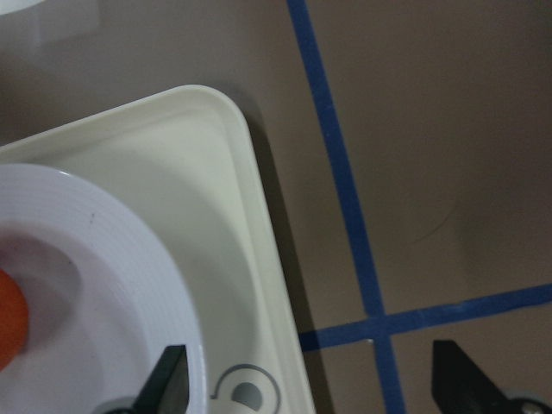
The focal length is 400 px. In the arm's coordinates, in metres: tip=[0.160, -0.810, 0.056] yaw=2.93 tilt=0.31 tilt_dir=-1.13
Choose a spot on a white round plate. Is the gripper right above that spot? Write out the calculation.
White round plate: pixel (104, 288)
Spot straight below the gripper: (319, 330)
Error right in the image ≈ -0.119 m
Error up in the image ≈ 0.024 m
Image right, in the arm's axes = (cos(yaw), sin(yaw)) = (cos(2.93), sin(2.93)) = (-0.978, 0.210)
Image up, in the arm's axes = (-sin(yaw), cos(yaw)) = (-0.210, -0.978)
Move = error right × image right + error up × image up = -0.119 × (-0.978, 0.210) + 0.024 × (-0.210, -0.978) = (0.111, -0.048) m
Goal = tip + move = (0.160, -0.810) + (0.111, -0.048) = (0.271, -0.858) m
Distance to move = √(0.111² + (-0.048)²) = 0.121 m
Lined up (within 0.02 m)? 0.121 ≥ 0.02, so no
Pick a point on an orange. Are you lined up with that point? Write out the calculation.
Orange: pixel (14, 310)
Spot straight below the gripper: (319, 330)
Error right in the image ≈ -0.170 m
Error up in the image ≈ 0.012 m
Image right, in the arm's axes = (cos(yaw), sin(yaw)) = (cos(2.93), sin(2.93)) = (-0.978, 0.210)
Image up, in the arm's axes = (-sin(yaw), cos(yaw)) = (-0.210, -0.978)
Move = error right × image right + error up × image up = -0.170 × (-0.978, 0.210) + 0.012 × (-0.210, -0.978) = (0.164, -0.047) m
Goal = tip + move = (0.160, -0.810) + (0.164, -0.047) = (0.324, -0.857) m
Distance to move = √(0.164² + (-0.047)²) = 0.171 m
Lined up (within 0.02 m)? 0.171 ≥ 0.02, so no
